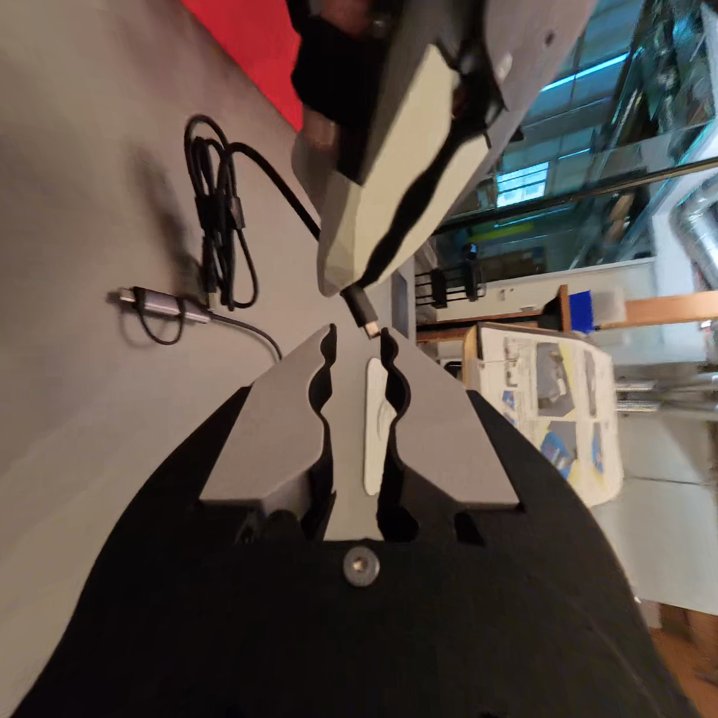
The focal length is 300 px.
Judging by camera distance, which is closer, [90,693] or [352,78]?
[90,693]

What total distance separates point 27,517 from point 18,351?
0.080 m

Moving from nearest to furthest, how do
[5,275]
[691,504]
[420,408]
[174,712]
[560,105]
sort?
[174,712], [420,408], [5,275], [691,504], [560,105]

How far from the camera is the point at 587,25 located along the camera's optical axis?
3.964m

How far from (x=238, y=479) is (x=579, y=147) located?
6705 millimetres

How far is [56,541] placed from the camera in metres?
0.154

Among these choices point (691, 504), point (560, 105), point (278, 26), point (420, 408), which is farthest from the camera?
point (560, 105)

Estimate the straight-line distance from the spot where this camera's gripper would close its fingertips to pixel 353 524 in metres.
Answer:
0.380

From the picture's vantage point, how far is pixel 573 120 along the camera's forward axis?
479.8cm

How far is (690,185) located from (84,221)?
4.507 metres

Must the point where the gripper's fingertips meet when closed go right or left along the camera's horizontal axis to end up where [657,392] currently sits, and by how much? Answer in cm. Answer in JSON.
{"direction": "right", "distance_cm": 345.9}

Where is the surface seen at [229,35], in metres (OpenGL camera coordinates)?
(-0.109, 0.274, -0.255)

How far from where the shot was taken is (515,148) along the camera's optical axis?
4.891 meters

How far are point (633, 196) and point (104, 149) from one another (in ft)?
18.521

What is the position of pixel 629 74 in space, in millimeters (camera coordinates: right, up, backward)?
(3767, 3954, -4194)

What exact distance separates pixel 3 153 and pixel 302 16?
0.517ft

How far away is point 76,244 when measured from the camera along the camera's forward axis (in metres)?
0.169

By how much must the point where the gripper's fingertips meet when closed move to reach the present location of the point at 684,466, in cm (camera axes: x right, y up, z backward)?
(372.7, -124.8, -330.1)

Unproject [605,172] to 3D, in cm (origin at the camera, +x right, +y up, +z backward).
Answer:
(307.6, 232.5, -375.7)

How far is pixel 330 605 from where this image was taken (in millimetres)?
45

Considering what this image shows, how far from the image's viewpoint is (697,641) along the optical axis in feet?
14.182

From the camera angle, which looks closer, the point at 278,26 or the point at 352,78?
the point at 352,78

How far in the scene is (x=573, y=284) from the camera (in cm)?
361.9

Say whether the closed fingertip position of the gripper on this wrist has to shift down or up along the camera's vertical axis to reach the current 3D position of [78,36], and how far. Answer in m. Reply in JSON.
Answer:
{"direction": "up", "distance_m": 0.172}

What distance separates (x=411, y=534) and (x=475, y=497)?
46.6cm

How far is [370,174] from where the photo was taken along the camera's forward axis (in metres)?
0.103

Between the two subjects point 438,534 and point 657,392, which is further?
point 657,392
